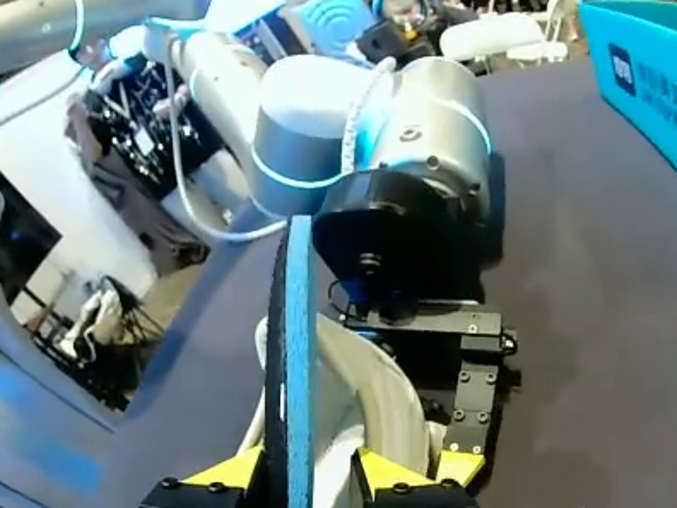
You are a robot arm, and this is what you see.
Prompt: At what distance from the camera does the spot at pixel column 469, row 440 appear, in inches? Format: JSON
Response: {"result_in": 5.5}

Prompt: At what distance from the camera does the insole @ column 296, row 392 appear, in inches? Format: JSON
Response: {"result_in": 3.4}

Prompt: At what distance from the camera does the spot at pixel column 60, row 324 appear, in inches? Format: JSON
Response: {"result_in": 77.2}

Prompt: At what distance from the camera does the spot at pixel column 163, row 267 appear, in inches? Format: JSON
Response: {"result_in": 117.5}

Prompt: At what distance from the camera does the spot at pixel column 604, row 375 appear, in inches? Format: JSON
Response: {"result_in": 6.3}

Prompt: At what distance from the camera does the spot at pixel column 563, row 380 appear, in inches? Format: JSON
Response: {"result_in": 6.8}

